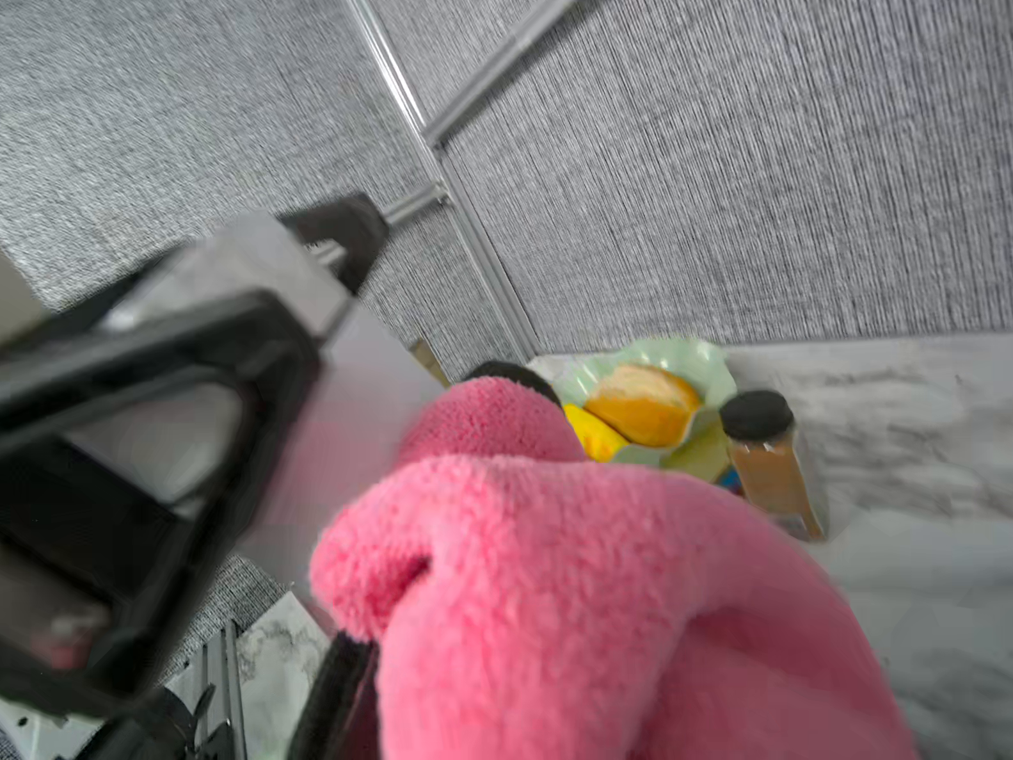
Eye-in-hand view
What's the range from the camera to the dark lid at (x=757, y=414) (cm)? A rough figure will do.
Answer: Roughly 30 cm.
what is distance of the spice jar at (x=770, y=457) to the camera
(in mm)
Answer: Roughly 305 mm from the viewpoint.
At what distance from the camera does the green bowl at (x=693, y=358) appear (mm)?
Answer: The depth is 506 mm.
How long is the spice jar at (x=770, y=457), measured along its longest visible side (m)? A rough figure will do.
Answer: That's around 0.12 m.
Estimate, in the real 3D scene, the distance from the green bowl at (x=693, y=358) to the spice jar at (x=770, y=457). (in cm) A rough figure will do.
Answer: 22 cm
